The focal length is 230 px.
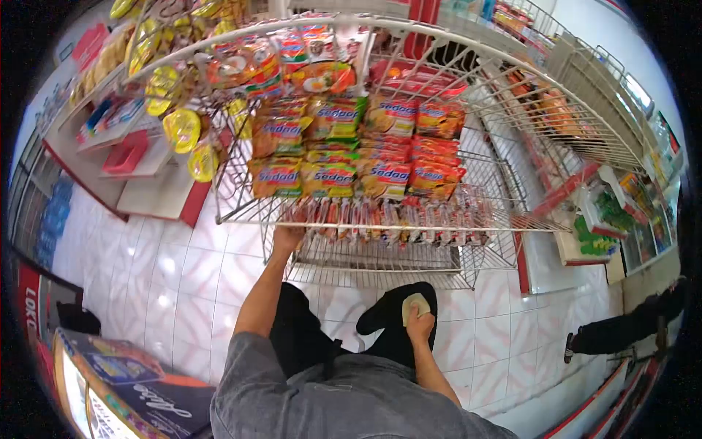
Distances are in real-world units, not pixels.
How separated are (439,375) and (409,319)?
17.9 cm

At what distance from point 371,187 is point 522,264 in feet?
4.088

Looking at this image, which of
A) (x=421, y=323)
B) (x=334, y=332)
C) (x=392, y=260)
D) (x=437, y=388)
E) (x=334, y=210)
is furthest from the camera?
(x=392, y=260)

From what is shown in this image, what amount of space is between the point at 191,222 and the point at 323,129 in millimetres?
1125

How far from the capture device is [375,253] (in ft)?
3.869

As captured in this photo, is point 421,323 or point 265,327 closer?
point 265,327

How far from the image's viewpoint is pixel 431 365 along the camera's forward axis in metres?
0.453

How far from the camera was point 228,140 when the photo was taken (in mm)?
386

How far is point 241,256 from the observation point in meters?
1.148

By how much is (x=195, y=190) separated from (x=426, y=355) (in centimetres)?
138.9

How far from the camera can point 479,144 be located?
1273 millimetres

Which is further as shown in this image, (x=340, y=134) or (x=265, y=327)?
(x=340, y=134)

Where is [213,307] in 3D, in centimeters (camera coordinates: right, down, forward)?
(-74.7, 45.0, 98.7)

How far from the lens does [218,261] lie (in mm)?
1105

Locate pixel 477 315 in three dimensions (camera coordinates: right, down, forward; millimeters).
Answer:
(719, 513, 1055)

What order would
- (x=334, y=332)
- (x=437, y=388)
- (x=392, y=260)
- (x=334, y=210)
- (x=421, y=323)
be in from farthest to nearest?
(x=392, y=260) > (x=334, y=332) > (x=334, y=210) > (x=421, y=323) > (x=437, y=388)

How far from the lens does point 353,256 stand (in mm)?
1173

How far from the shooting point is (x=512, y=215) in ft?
2.385

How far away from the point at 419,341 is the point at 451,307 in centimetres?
66.8

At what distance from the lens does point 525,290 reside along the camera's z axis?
109.5cm

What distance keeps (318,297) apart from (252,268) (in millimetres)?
400

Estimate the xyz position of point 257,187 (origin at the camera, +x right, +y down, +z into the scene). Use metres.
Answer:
(-0.231, -0.090, 0.511)

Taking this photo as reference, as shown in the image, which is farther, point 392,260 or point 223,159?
point 392,260
